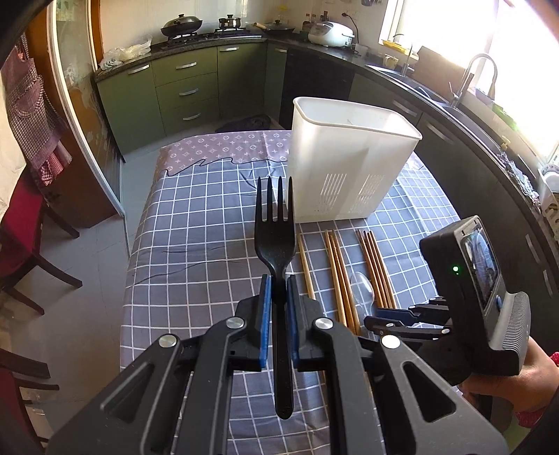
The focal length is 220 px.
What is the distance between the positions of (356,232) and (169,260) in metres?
0.263

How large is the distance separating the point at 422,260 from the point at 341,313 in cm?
17.0

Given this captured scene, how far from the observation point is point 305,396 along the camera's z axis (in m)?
0.177

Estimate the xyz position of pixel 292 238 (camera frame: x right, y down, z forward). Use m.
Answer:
(0.009, 0.006, 0.132)

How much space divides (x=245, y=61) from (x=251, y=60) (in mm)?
53

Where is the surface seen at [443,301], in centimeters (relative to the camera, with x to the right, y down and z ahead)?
(17.4, 7.6, 16.7)

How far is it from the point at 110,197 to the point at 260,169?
3.632 ft

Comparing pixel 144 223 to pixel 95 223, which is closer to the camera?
pixel 144 223

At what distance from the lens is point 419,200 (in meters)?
0.363

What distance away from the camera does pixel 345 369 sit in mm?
55

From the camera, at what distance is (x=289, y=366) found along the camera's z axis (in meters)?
0.087

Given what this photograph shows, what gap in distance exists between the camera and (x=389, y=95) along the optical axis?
72.1cm

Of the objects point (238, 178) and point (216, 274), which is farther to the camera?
point (238, 178)

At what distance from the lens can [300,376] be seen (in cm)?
19.0

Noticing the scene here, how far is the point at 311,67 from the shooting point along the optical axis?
1.020m

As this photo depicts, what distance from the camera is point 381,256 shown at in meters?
0.279

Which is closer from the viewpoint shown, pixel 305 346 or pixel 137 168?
pixel 305 346

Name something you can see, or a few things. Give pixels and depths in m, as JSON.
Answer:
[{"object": "black fork", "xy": [274, 245], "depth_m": 0.130}, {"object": "white utensil holder", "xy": [349, 164], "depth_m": 0.212}, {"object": "tabletop", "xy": [195, 223], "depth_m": 0.289}]
